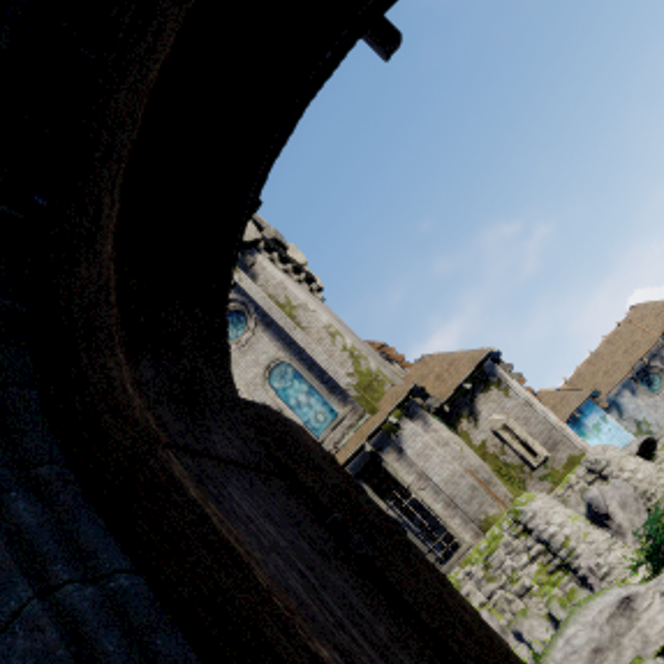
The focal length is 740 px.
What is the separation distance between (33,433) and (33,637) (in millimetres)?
337

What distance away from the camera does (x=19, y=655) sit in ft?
2.99

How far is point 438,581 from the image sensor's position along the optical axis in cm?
136

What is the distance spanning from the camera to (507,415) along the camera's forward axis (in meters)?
28.5

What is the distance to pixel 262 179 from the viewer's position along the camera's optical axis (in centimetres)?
197

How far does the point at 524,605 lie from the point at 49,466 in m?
23.8

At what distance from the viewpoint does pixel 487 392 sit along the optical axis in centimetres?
2927

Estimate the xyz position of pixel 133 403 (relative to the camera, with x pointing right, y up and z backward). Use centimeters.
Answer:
(-31, -12, -124)

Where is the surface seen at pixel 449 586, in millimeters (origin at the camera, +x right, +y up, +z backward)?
(228, -490, -1351)

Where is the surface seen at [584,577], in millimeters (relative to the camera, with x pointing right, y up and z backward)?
(7768, -7593, -21221)

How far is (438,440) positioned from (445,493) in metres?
2.00

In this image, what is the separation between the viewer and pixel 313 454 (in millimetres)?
1568

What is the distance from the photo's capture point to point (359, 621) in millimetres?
1121

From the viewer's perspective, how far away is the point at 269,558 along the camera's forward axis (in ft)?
3.58

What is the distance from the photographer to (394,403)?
89.5ft
